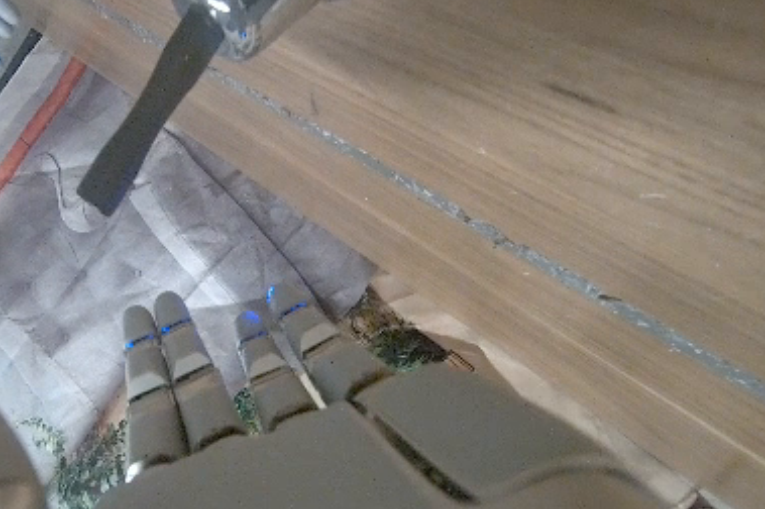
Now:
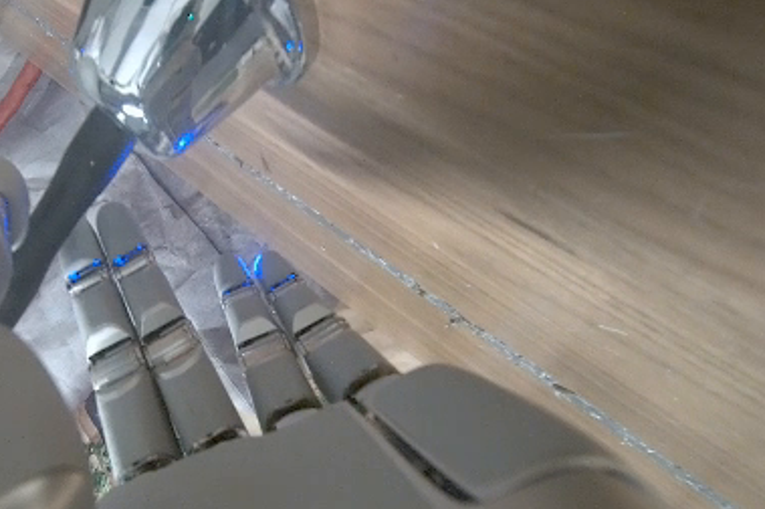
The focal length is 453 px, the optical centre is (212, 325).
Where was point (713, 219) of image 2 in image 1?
[734, 24]
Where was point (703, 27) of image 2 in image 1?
out of view
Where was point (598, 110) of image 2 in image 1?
out of view
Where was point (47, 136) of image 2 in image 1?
[92, 126]
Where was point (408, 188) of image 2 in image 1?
[457, 87]
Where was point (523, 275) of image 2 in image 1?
[567, 158]
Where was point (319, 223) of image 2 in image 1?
[364, 164]
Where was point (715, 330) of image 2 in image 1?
[747, 158]
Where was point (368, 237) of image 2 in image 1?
[414, 165]
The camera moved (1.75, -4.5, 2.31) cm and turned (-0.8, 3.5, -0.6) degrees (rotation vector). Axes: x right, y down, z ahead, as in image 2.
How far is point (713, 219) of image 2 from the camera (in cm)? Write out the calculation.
Same point in image 1: (734, 24)
Lens distortion: small, but non-square pixels can throw off triangulation
Depth by eye ≈ 8.7 cm
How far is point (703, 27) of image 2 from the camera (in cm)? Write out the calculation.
Same point in image 1: out of view, so can't triangulate
Depth by eye ≈ 6.3 cm
